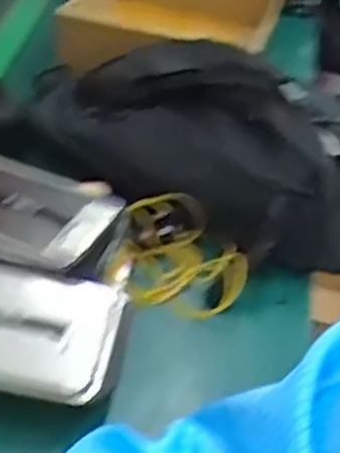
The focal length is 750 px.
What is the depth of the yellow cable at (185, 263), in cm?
54.6
